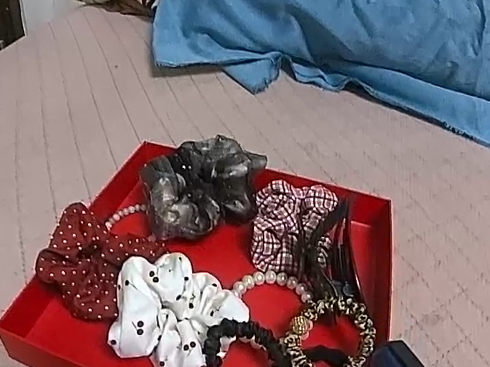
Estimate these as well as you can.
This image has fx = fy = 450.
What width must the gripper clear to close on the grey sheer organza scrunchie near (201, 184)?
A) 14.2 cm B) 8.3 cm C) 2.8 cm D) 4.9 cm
B
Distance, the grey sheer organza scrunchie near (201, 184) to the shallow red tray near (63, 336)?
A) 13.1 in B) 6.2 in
B
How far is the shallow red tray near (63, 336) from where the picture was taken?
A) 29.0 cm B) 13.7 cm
A
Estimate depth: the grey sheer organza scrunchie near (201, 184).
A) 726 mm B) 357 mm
B
